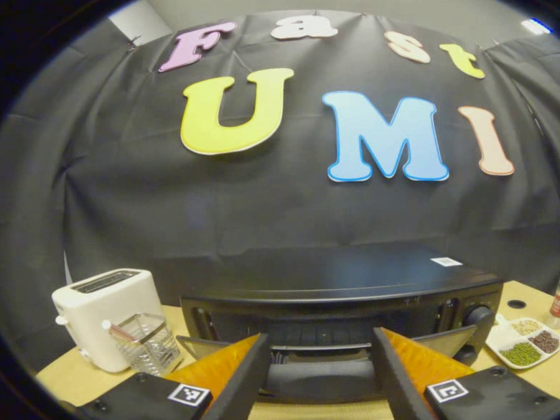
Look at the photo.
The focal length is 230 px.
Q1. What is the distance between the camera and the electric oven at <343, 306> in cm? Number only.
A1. 17.9

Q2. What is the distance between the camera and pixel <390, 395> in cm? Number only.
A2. 6.2

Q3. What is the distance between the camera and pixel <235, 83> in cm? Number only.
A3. 61.4

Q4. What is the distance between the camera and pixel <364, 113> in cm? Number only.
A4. 56.8

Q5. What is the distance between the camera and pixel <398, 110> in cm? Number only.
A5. 56.1

